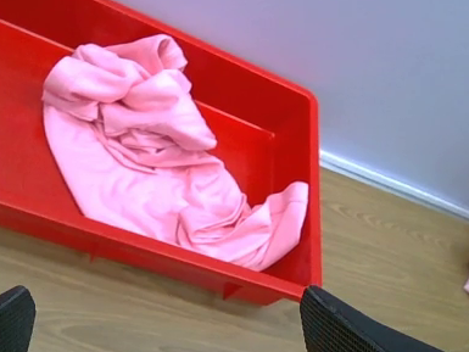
From the point of view of a person staring straight into this camera, is the pink cloth @ <128, 134> toward their right or left? Answer: Right.
Suppose the image were accidentally flipped top-to-bottom. On which side of centre would the pink cloth @ <128, 134> then be, right or left? Answer: Left.
